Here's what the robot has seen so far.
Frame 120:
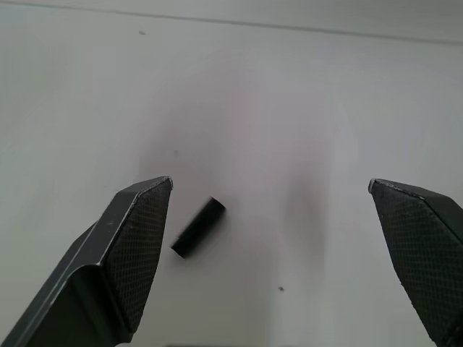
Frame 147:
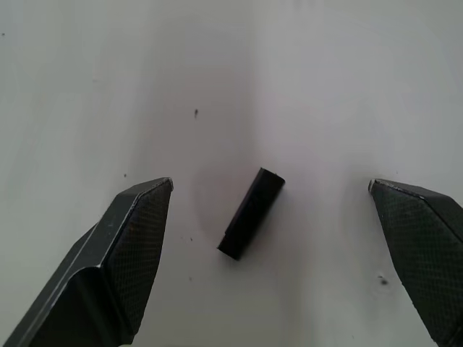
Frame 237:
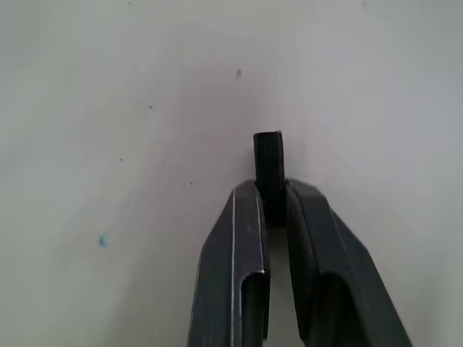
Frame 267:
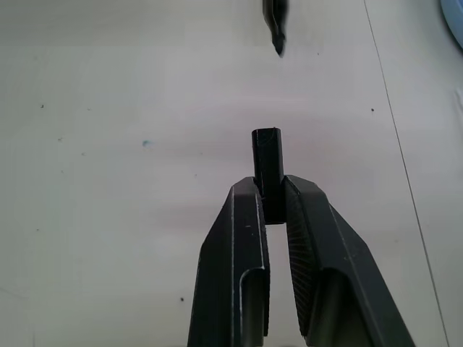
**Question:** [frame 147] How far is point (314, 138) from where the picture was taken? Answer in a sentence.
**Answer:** Point (314, 138) is at a depth of 114 mm.

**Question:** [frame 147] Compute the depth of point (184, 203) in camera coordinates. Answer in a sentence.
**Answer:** Point (184, 203) lies at roughly 111 mm from the camera.

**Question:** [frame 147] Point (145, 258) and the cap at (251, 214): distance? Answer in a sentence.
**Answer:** The actual distance between point (145, 258) and the cap at (251, 214) is close to 44 mm.

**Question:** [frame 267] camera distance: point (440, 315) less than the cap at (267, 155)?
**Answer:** no

